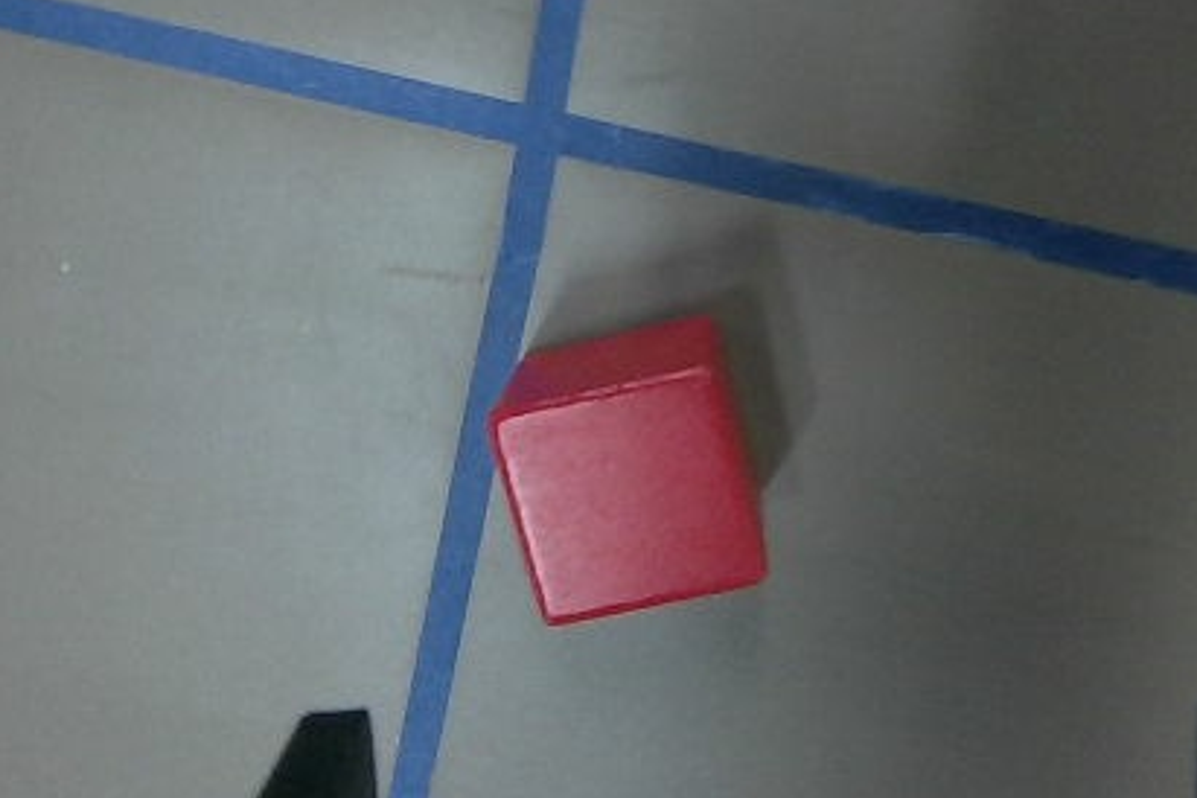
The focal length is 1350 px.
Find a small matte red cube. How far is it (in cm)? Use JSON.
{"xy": [615, 432], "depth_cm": 27.8}
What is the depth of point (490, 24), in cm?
31.0
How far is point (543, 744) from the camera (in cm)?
34.3
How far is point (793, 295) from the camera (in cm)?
32.0
